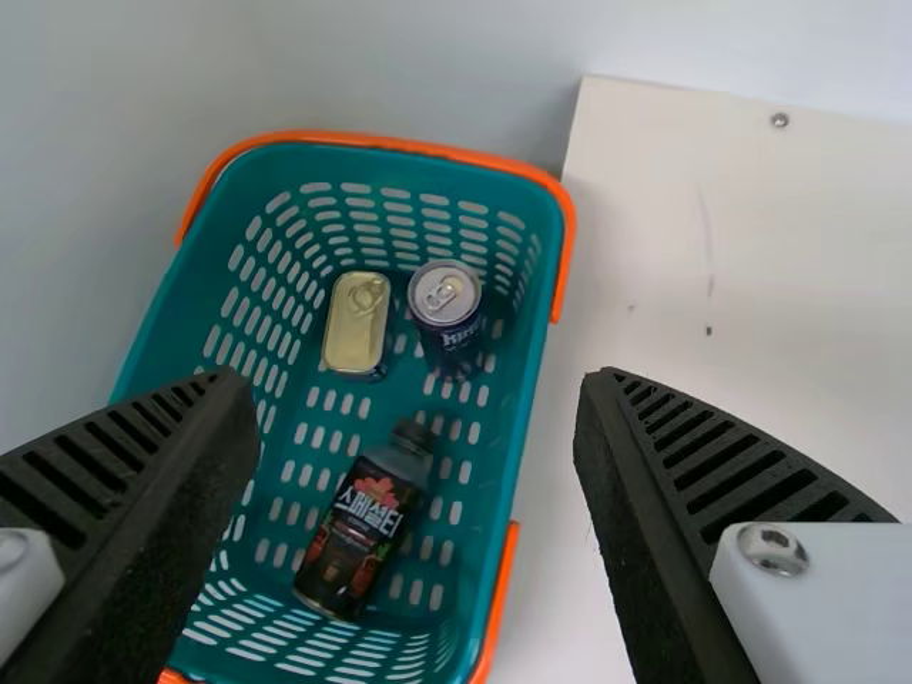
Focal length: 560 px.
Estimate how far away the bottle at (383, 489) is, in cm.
43.1
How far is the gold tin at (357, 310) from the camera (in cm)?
55.0
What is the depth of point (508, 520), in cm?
30.5
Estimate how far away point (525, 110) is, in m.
0.545
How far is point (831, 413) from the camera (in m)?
0.378
